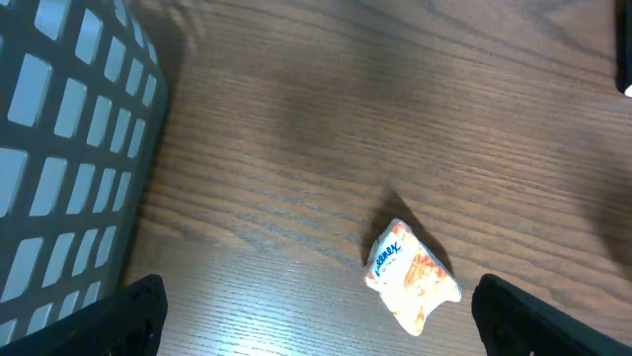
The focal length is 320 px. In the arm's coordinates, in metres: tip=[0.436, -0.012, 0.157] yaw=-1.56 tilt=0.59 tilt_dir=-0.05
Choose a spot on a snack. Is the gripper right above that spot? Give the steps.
Snack: at (413, 282)
Spot straight below the gripper: (309, 248)
Gap right in the picture ≈ 0.070 m
Gap up in the picture ≈ -0.019 m
Picture right, in the arm's axes = (cos(yaw), sin(yaw)) = (cos(-1.56), sin(-1.56)) = (0.011, -1.000)
Picture up, in the arm's axes = (-sin(yaw), cos(yaw)) = (1.000, 0.011)
Move = gap right × picture right + gap up × picture up = 0.070 × (0.011, -1.000) + (-0.019) × (1.000, 0.011) = (-0.018, -0.070) m
Goal = tip + move = (0.436, -0.012) + (-0.018, -0.070) = (0.418, -0.082) m
Distance to move = √((-0.018)² + (-0.070)²) = 0.072 m
Lined up (within 0.02 m)? 0.072 ≥ 0.02, so no
